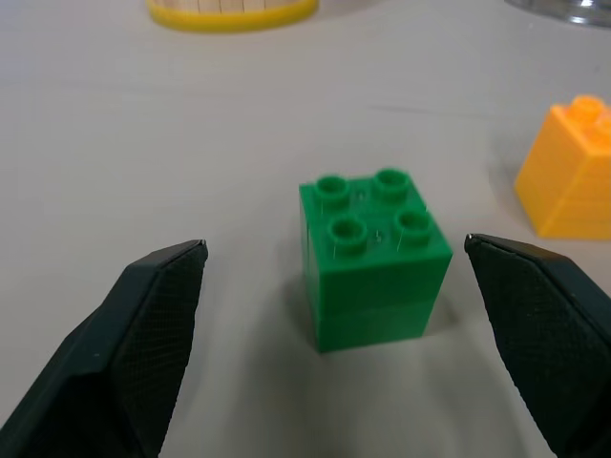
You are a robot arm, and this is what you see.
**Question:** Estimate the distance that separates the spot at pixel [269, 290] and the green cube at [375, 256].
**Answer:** About 1.8 inches.

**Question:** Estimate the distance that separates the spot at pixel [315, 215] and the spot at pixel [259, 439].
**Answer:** About 2.3 inches.

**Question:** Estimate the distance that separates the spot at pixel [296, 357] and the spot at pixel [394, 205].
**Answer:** About 2.0 inches.

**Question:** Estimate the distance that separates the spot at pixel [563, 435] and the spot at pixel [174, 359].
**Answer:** About 2.9 inches.

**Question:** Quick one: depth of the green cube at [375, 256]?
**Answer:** About 3.5 inches.

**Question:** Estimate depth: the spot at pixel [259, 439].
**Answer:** About 3.7 inches.

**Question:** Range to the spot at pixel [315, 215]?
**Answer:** About 3.9 inches.

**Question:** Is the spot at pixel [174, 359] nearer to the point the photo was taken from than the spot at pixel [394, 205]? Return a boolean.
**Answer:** True

